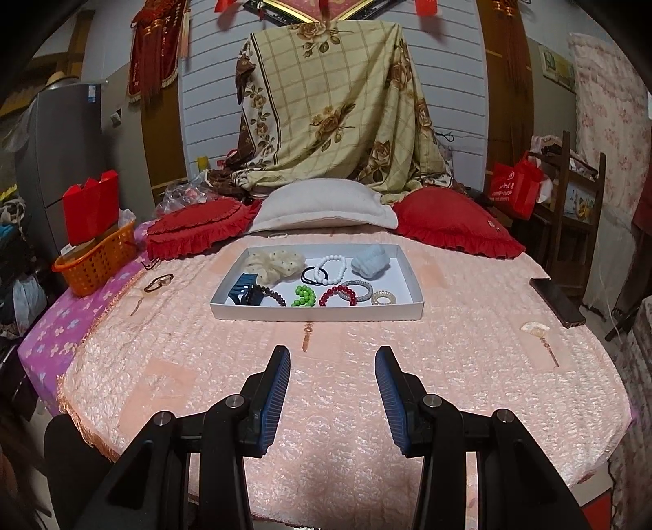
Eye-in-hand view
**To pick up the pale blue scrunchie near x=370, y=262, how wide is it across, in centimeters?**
5.0

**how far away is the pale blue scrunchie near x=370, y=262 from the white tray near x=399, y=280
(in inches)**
2.7

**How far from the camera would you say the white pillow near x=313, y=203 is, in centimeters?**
63.6

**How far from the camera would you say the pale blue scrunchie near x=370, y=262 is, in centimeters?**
45.3

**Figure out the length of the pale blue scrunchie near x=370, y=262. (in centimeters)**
7.2

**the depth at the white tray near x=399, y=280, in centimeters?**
46.3

